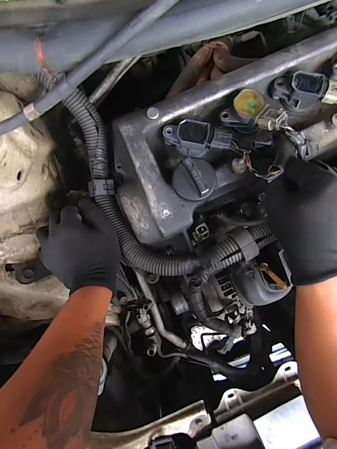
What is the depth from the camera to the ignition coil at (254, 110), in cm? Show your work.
Edges: (220, 113), (287, 120)
True size parallel to the image plane ≈ 8.6 cm
Apparent size = √((287 − 220)² + (120 − 113)²) = 67 px
Focal length ≈ 260 px
Depth = focal length × true size ÷ apparent size = 260 × 8.6 ÷ 67 = 33.4 cm
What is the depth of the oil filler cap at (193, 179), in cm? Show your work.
Edges: (171, 180), (216, 180)
True size parallel to the image plane ≈ 5.4 cm
Apparent size = 216 − 171 = 45 px
Depth = focal length × true size ÷ apparent size = 260 × 5.4 ÷ 45 = 31.2 cm
